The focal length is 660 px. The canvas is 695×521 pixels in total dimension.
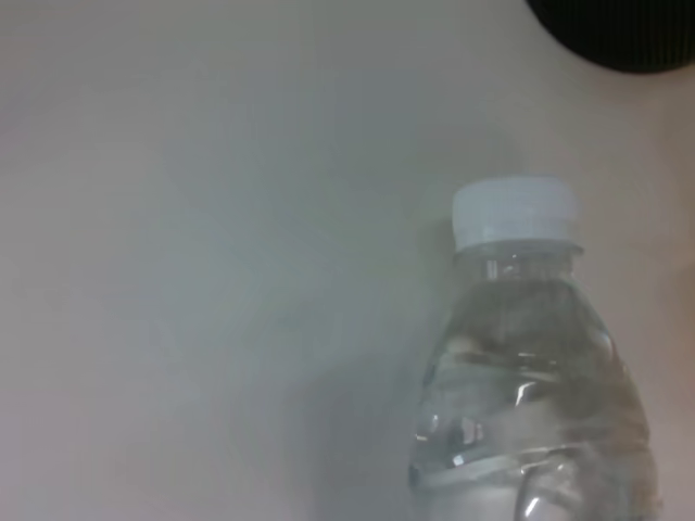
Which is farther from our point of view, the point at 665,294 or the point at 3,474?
the point at 665,294

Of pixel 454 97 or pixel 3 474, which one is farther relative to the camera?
pixel 454 97

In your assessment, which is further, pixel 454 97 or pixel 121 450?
pixel 454 97

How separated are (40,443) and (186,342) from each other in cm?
4.8

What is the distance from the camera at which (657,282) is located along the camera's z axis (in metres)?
0.209

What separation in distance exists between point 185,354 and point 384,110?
0.098 m

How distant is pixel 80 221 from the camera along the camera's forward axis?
19.6 cm

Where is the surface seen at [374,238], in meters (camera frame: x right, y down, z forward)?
(0.006, -0.007, 0.204)

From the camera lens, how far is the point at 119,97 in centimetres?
20.3

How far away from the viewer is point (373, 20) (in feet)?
0.702

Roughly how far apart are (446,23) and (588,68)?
0.049 metres

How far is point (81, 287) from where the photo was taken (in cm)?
19.3

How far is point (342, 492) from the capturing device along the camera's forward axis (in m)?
0.191

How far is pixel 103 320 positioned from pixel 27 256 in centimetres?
2.9

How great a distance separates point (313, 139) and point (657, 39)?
0.109 meters

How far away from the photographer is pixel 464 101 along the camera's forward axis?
21.3 centimetres

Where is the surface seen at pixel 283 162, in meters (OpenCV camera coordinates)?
(-0.022, -0.031, 0.205)

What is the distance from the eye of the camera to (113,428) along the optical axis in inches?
7.42

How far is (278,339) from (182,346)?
0.091 ft

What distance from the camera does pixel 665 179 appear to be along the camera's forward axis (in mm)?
215

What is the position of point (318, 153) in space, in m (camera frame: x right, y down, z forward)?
(-0.011, -0.034, 0.206)
